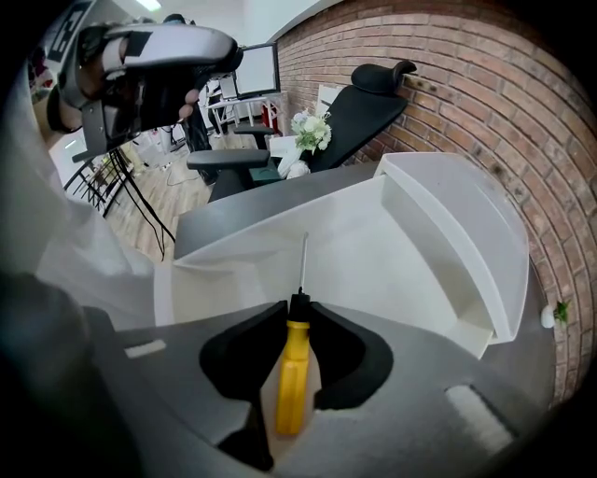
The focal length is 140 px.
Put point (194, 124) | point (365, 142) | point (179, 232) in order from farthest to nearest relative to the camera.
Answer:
point (194, 124), point (365, 142), point (179, 232)

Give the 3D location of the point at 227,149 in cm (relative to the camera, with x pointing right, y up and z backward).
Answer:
(-20.4, 24.0, -34.2)

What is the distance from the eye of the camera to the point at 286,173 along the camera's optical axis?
661mm

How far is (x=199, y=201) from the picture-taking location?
1.286 metres

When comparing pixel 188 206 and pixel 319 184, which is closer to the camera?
pixel 319 184

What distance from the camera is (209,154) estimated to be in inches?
12.66

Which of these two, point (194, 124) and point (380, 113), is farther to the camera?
point (194, 124)

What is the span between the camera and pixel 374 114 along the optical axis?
34.7 cm

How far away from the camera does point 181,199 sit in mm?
1321

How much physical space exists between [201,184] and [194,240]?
172.9 centimetres

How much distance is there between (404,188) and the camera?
97 mm

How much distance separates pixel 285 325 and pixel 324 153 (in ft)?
1.968

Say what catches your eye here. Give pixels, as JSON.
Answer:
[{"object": "open white box", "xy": [373, 251]}, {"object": "yellow-handled screwdriver", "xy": [291, 373]}]

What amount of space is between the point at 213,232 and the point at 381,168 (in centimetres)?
20.8

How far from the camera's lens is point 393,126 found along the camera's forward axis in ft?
1.598

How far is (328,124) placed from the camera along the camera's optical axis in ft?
1.833

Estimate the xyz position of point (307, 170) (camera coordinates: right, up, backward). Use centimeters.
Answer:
(3.9, 29.0, -60.9)

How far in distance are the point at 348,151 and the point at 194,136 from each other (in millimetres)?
1835
